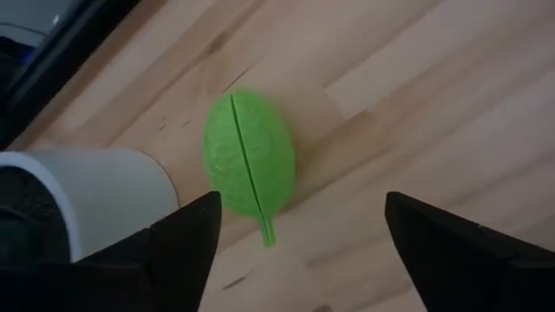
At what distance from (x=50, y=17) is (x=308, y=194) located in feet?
0.783

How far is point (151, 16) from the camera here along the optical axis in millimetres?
198

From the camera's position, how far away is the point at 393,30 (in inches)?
5.94

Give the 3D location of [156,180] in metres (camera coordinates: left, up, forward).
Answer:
(0.082, -0.015, 0.188)

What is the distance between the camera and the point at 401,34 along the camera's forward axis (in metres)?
0.150

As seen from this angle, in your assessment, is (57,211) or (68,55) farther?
(68,55)

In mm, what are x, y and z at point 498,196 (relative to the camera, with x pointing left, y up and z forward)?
(-111, -19, 140)

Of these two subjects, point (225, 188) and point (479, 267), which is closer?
point (479, 267)

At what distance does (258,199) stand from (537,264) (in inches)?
4.03

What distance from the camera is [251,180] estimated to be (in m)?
0.134

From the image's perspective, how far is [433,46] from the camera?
0.145 m

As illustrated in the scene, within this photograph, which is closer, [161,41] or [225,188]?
[225,188]

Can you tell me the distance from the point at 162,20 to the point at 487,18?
7.72 inches

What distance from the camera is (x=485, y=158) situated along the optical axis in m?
0.141

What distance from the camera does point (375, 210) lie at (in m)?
0.158

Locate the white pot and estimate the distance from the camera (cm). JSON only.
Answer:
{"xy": [95, 199], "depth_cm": 14.3}

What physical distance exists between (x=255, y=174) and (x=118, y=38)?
0.164 m

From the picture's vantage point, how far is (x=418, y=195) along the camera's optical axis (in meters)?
0.151
